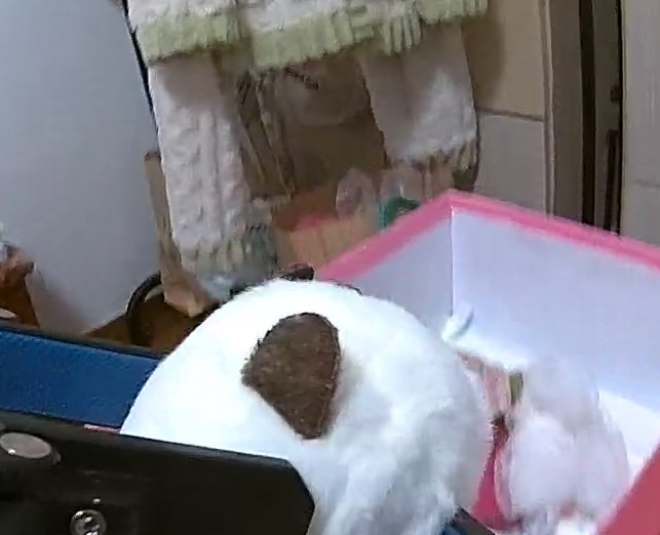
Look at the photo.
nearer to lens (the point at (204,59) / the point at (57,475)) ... the point at (57,475)
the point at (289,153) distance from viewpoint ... 1.629m
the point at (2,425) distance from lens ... 0.088m
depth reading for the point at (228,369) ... 0.123m
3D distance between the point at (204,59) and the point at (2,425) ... 0.982m
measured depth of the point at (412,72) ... 1.279m
